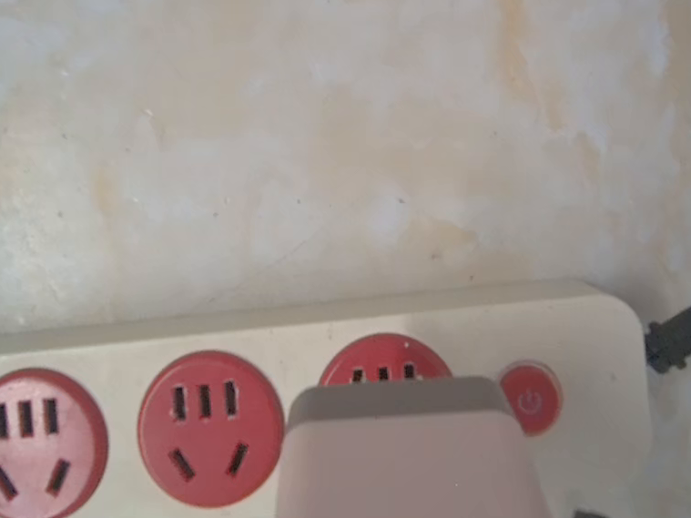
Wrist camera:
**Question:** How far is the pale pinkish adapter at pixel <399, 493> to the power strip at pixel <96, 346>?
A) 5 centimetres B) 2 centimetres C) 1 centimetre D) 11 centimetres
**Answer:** D

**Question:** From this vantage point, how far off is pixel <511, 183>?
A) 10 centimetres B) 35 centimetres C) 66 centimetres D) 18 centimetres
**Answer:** D

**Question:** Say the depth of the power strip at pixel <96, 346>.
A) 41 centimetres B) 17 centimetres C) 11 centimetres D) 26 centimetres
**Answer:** B

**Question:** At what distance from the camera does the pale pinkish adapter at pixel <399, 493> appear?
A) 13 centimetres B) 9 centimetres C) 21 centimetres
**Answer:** B

